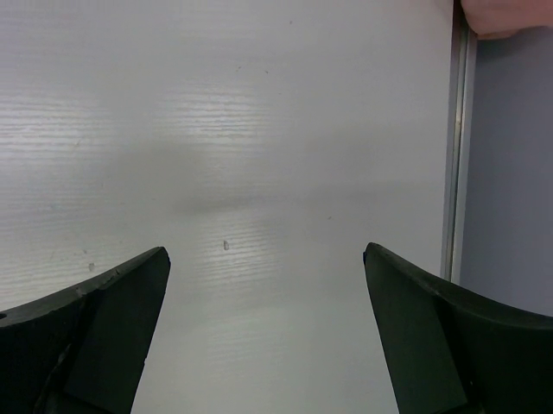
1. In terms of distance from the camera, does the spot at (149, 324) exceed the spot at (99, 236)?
No.
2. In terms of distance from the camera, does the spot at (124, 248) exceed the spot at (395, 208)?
No.
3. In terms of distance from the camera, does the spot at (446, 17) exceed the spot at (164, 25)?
Yes.
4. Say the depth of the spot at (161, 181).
Approximately 23.0cm.
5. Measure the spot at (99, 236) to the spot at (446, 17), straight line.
Approximately 30.8cm.
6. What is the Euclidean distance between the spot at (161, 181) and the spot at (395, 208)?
Approximately 18.7cm.
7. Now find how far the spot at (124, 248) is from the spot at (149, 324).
Approximately 11.7cm.
